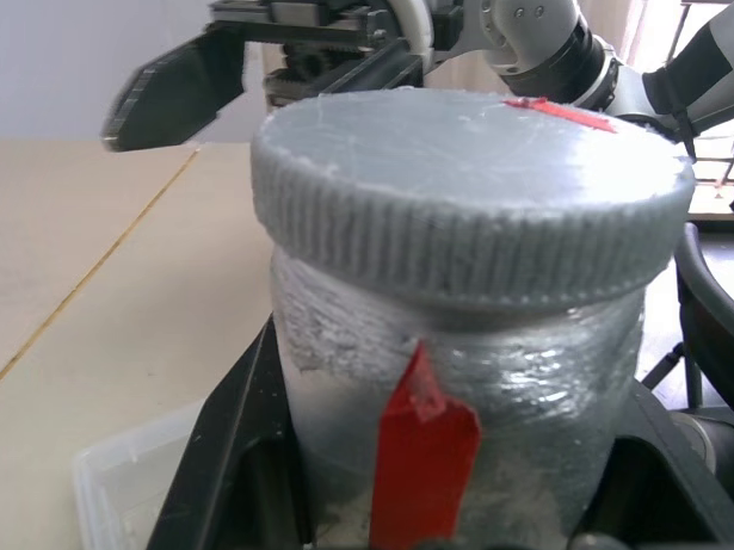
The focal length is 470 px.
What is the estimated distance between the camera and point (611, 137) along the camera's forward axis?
0.063 meters

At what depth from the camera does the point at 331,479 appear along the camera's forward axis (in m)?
0.061

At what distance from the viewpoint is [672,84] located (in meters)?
0.300

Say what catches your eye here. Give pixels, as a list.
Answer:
- lid (470,192)

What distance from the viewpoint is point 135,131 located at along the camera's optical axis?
0.427 ft

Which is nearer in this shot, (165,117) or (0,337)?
(165,117)

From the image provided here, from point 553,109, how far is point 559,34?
219mm

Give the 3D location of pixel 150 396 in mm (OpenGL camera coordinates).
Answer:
(-121, -68, -262)

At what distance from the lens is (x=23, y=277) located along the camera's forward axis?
356 millimetres

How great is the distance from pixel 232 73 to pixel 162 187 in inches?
14.62

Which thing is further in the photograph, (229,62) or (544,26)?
(544,26)

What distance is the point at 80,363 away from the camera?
282mm

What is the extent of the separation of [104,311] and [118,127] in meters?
0.237

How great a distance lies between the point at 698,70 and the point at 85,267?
45.1cm

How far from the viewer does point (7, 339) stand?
0.298 metres

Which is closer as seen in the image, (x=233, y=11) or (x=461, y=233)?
(x=461, y=233)

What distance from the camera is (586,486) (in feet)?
0.203

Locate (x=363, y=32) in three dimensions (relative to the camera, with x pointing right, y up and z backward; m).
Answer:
(-0.001, 0.070, -0.135)
